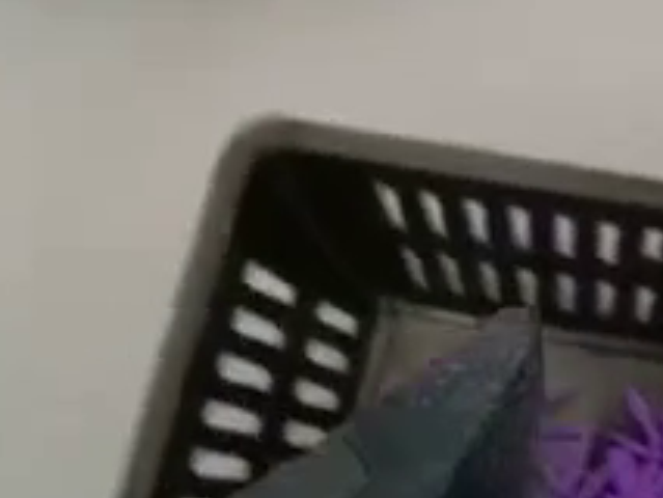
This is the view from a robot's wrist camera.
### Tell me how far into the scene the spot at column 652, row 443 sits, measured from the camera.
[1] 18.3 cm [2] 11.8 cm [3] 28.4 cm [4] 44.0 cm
1

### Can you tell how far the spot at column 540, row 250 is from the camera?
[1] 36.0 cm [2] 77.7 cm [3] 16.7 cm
3

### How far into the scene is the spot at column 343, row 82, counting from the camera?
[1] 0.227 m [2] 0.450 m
1

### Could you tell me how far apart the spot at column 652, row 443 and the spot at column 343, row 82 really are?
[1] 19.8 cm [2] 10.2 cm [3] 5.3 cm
2

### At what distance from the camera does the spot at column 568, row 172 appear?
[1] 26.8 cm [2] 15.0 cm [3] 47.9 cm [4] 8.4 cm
2

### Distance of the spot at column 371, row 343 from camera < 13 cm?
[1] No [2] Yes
1

